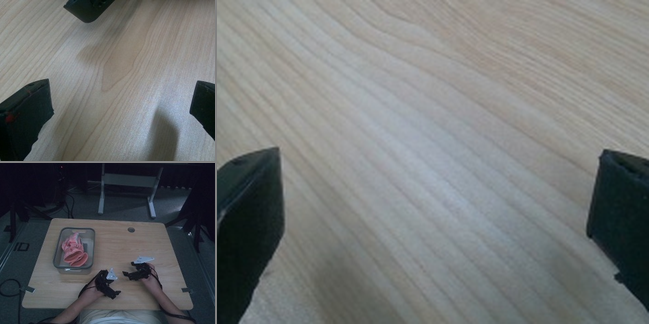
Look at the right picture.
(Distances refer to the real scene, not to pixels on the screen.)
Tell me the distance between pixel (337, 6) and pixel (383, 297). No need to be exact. 127 mm.
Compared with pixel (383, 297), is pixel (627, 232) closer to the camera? Yes.
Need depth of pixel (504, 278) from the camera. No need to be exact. 111 mm.
